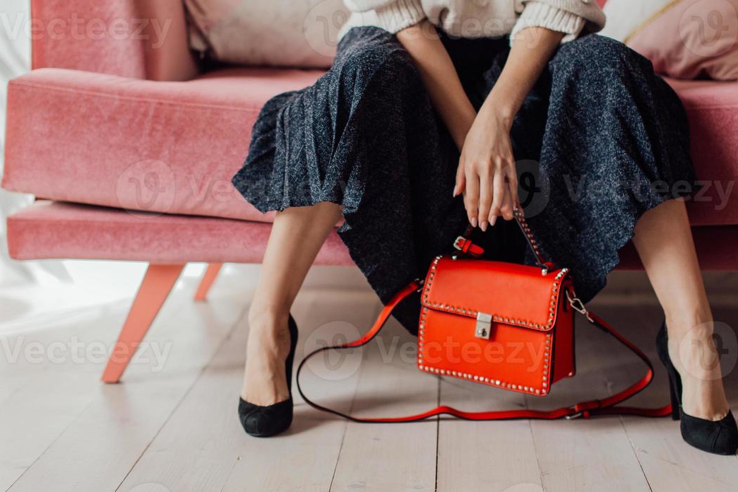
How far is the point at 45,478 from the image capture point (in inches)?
39.4

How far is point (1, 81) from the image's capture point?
6.13 ft

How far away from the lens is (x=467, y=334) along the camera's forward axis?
1.09 meters

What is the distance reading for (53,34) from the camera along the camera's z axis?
1.37m

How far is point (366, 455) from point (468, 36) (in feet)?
2.08

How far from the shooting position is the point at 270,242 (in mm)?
1129

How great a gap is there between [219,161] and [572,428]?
2.03 ft

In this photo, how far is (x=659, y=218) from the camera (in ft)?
3.50

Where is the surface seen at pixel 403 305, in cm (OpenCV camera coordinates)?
(5, 9, 123)

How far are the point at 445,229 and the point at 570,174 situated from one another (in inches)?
7.5

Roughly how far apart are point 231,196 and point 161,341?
425 mm

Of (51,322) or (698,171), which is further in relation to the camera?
(51,322)

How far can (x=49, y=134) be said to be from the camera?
1.23 m

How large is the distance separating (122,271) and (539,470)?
124 centimetres

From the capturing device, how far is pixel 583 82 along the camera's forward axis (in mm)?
1076

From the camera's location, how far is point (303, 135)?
1.09 meters

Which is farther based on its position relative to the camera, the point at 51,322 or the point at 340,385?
the point at 51,322

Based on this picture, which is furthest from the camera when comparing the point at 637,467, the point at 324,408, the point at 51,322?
the point at 51,322

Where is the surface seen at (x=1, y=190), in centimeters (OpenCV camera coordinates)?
(-84, -13, 190)

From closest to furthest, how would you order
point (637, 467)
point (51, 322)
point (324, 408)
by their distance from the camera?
point (637, 467), point (324, 408), point (51, 322)

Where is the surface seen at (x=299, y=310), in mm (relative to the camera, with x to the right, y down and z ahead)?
(-143, 133, 1734)

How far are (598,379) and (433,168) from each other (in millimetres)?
451
